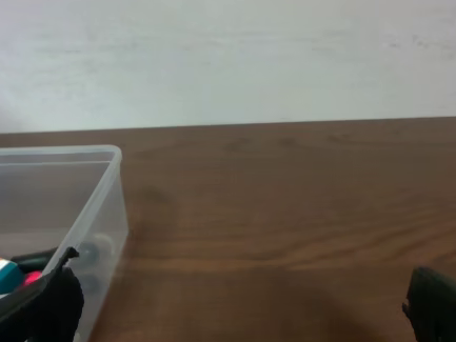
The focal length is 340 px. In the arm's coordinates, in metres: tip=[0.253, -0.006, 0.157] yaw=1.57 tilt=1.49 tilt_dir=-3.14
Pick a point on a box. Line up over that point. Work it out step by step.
Box: at (25, 200)
Spot straight below the gripper: below the image
Offset right in the image ≈ -0.234 m
Offset up in the image ≈ 0.231 m
Image right, in the arm's axes = (cos(yaw), sin(yaw)) = (cos(1.57), sin(1.57)) = (0.001, 1.000)
Image up, in the arm's axes = (-sin(yaw), cos(yaw)) = (-1.000, 0.001)
Move = offset right * image right + offset up * image up = -0.234 * (0.001, 1.000) + 0.231 * (-1.000, 0.001) = (-0.231, -0.234) m
New position = tip + move = (0.253, -0.006) + (-0.231, -0.234) = (0.022, -0.240) m
Length of the move = sqrt((-0.231)^2 + (-0.234)^2) = 0.329 m
Already lined up (within 0.02 m)? 0.329 >= 0.02, so no
